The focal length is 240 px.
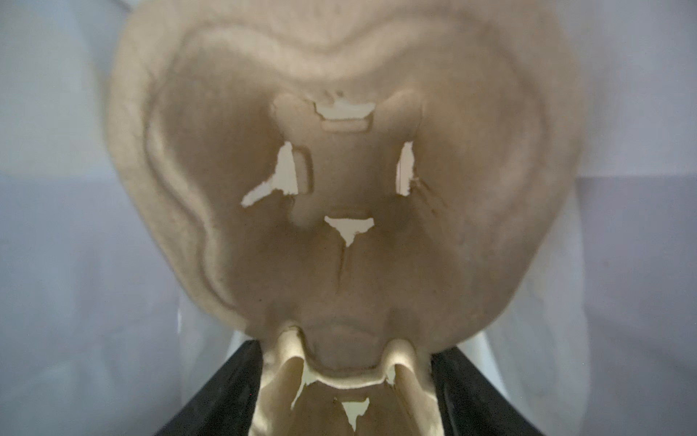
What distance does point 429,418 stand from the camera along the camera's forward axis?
78 millimetres

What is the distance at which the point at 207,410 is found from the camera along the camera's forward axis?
0.062 metres

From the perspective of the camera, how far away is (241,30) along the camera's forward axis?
0.052 m

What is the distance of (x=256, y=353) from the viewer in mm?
89

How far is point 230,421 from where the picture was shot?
0.237 feet

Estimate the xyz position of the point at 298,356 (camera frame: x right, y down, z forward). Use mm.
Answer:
(-16, 48, 85)

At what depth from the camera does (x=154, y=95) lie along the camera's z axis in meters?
0.057

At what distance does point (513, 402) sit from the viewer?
156 millimetres

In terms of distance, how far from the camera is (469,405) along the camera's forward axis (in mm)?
67

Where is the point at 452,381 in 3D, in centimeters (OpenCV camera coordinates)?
(3.3, 4.9, 7.5)

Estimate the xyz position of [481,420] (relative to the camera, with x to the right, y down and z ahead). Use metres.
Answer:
(0.035, 0.050, 0.062)

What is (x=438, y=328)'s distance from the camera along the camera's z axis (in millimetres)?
79
